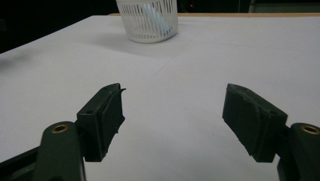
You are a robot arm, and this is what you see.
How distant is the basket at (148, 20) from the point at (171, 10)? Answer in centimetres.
Roughly 5 cm.
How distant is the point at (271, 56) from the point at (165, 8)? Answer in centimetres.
Roughly 20 cm.
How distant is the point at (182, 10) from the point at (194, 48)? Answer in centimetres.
Roughly 174 cm.
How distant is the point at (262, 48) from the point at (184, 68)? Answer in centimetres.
Roughly 13 cm.
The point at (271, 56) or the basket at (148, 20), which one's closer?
The point at (271, 56).
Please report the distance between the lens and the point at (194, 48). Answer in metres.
Roughly 0.30 m.
